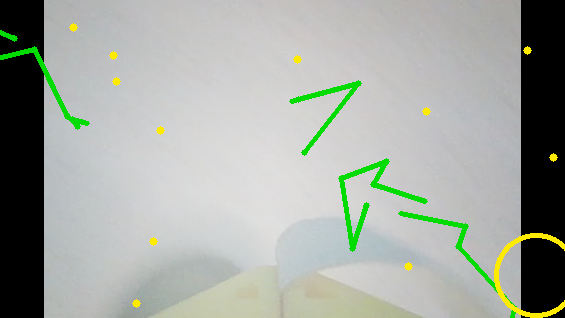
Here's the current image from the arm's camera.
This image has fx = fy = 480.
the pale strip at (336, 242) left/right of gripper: right
